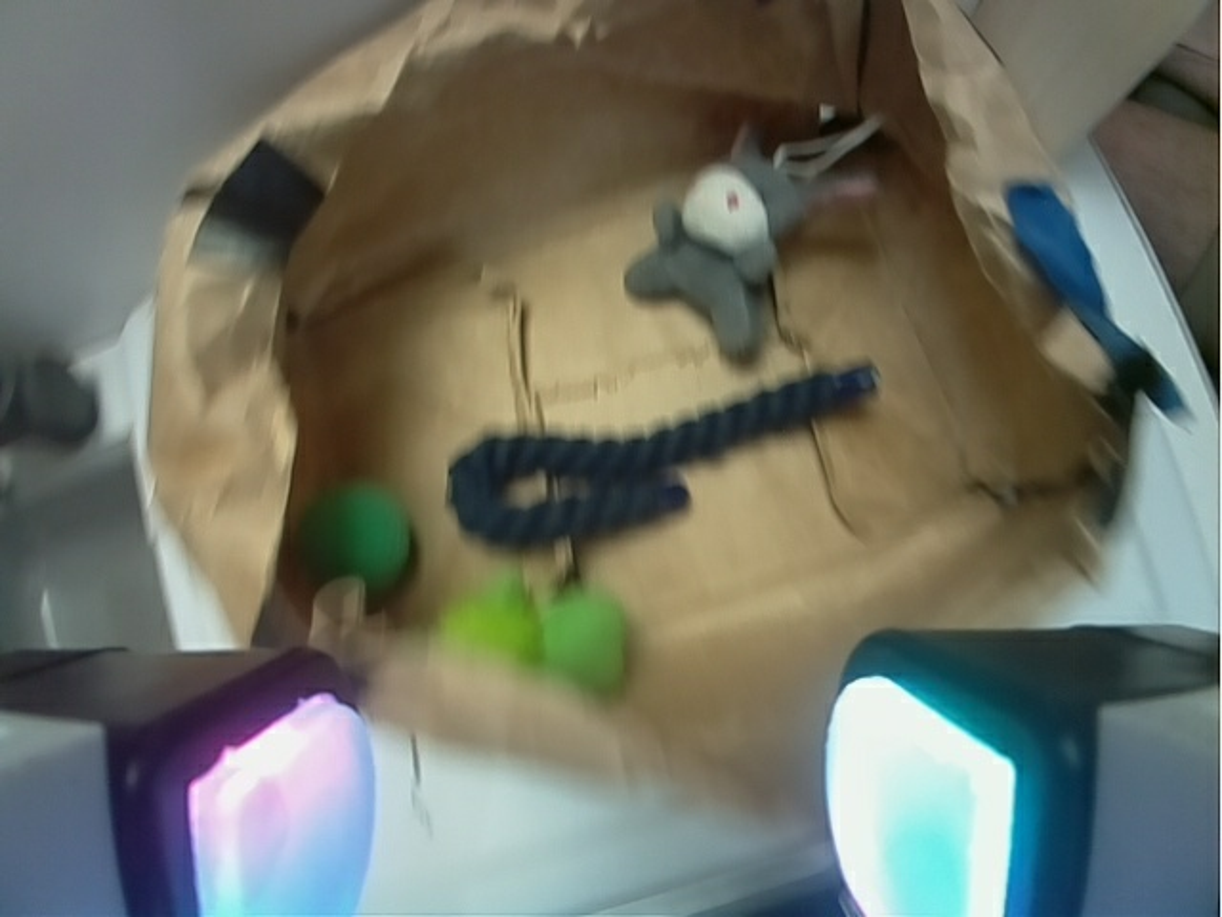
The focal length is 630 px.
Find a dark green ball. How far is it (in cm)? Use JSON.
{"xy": [359, 537], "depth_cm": 22.8}
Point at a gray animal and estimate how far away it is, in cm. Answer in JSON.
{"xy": [728, 245], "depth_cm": 21.4}
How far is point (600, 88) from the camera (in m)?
0.230
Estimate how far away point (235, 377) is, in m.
0.167
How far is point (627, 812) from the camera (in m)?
0.228
